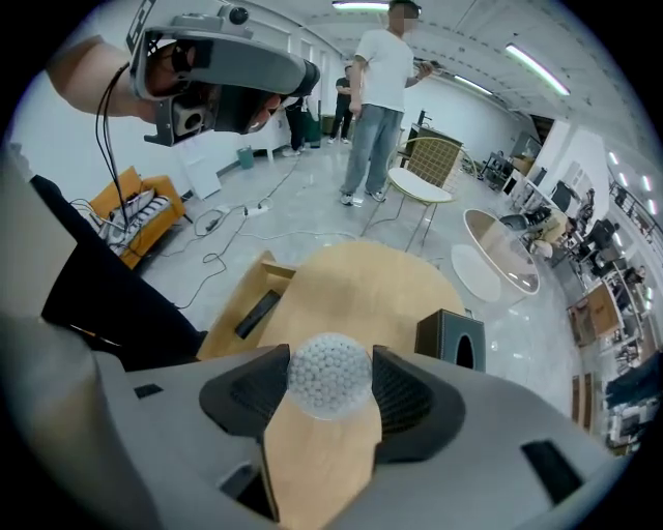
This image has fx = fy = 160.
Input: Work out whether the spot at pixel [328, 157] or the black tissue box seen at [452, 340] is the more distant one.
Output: The spot at pixel [328, 157].
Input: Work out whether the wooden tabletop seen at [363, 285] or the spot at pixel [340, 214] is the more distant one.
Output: The spot at pixel [340, 214].
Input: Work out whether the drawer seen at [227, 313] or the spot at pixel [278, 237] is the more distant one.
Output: The spot at pixel [278, 237].
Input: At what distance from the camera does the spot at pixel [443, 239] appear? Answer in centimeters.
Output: 123.7 cm.
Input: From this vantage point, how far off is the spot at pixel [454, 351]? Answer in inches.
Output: 8.7 in.
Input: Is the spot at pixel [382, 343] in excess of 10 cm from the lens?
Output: Yes.
